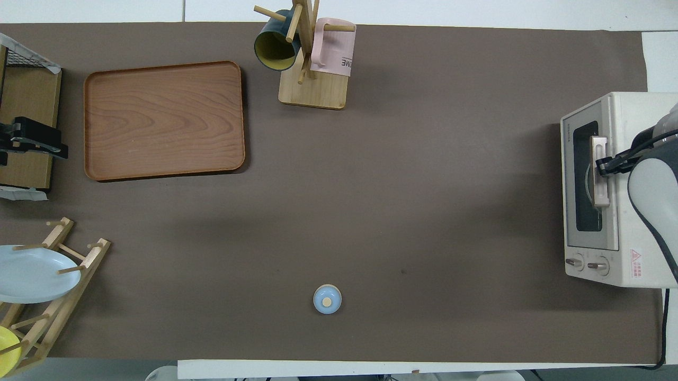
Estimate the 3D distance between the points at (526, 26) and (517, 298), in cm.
65.7
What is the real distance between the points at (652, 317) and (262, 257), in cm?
91.0
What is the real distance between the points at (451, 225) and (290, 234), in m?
0.377
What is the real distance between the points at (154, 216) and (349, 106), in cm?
52.8
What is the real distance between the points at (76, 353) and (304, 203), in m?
0.615
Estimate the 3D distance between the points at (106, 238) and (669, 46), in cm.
142.6
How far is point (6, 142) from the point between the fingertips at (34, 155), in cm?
8.9
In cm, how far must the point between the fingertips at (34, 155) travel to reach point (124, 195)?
31.8
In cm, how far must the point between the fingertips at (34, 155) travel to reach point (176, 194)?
32.4
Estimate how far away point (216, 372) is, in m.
0.817
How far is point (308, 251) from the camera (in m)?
0.840
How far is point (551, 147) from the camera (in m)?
0.870
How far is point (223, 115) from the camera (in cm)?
85.6
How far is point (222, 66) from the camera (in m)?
0.873
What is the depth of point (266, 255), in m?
0.841
